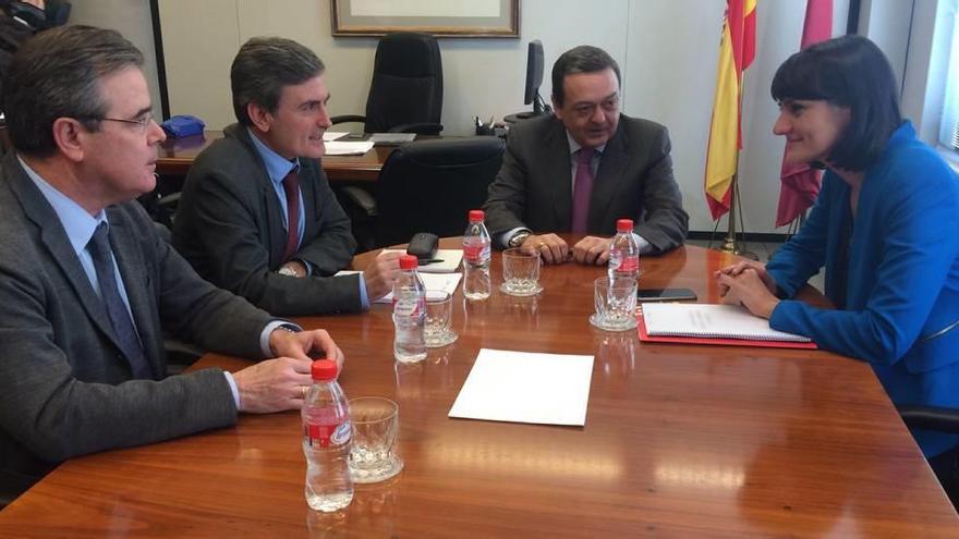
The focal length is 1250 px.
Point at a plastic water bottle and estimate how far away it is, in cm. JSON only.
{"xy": [327, 440], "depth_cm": 158.0}
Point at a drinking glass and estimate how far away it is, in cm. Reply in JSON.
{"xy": [374, 439], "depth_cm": 165.5}
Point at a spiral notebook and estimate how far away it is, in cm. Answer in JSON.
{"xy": [712, 325], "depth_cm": 209.5}
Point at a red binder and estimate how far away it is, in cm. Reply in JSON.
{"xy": [715, 340], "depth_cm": 203.6}
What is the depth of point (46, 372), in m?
1.68
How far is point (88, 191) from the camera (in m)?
1.88
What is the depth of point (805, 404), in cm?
180.8
